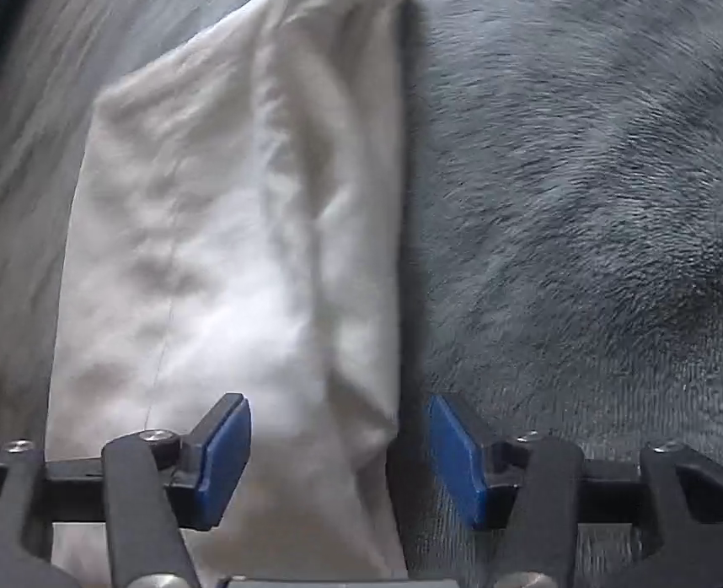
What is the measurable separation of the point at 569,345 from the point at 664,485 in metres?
0.100

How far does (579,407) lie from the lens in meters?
0.166

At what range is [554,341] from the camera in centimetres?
17.6

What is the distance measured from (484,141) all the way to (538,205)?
1.38 inches

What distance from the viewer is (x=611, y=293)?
0.550 feet

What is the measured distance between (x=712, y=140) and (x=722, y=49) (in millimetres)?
31

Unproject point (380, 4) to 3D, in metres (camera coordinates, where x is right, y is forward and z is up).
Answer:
(0.008, 0.229, 0.114)

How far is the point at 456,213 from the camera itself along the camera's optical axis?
211mm

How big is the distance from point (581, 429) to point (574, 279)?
4.4 cm

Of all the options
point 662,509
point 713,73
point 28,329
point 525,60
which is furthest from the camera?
point 28,329

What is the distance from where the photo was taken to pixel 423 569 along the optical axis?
0.171 meters

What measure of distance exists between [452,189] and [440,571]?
12.6 cm

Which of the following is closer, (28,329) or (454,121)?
(454,121)

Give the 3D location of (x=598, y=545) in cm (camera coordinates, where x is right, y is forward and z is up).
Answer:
(5.7, 13.6, -6.1)

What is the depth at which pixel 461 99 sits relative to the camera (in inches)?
8.80

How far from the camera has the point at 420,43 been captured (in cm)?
24.3

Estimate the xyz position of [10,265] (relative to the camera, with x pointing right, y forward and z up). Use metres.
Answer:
(-0.330, 0.525, 0.023)

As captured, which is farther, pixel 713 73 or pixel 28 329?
pixel 28 329

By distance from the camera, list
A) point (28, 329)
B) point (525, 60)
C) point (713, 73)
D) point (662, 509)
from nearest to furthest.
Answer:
point (662, 509)
point (713, 73)
point (525, 60)
point (28, 329)

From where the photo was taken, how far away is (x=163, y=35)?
0.422 m

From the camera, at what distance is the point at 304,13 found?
202mm

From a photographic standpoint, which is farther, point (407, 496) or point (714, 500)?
point (407, 496)

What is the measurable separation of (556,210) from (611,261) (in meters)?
0.026
